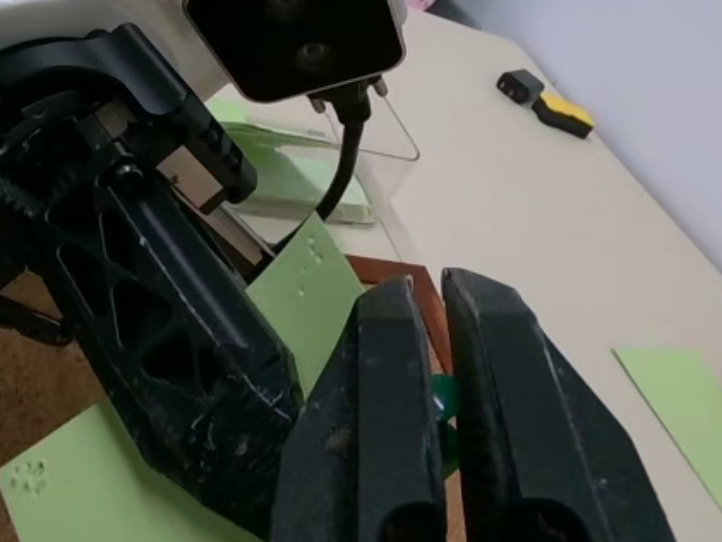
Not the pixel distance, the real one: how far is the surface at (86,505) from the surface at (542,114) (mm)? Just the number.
690

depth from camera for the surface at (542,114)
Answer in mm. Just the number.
724

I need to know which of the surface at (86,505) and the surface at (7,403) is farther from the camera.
surface at (7,403)

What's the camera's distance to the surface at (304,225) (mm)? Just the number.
133

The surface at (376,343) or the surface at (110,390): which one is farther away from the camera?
surface at (110,390)

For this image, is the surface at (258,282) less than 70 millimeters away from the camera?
no

